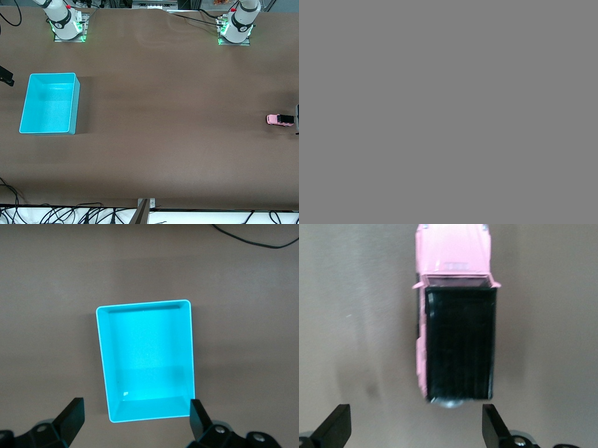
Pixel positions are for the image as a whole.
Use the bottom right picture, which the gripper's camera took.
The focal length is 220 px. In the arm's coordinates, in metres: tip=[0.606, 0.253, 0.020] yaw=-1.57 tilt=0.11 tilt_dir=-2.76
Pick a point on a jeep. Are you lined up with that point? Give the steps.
Jeep: pixel (454, 307)
Spot straight below the gripper: (417, 392)
Offset right in the picture: about 0.024 m
Offset up in the picture: about 0.078 m
Picture right, in the arm's axes = (cos(yaw), sin(yaw)) = (cos(-1.57), sin(-1.57)) = (0.001, -1.000)
Picture up, in the arm's axes = (-sin(yaw), cos(yaw)) = (1.000, 0.001)
Move = offset right * picture right + offset up * picture up = 0.024 * (0.001, -1.000) + 0.078 * (1.000, 0.001) = (0.078, -0.024) m
Goal = tip + move = (0.606, 0.253) + (0.078, -0.024) = (0.684, 0.229) m
Distance to move = sqrt(0.078^2 + (-0.024)^2) = 0.082 m
Lined up (within 0.02 m)? 0.082 >= 0.02, so no
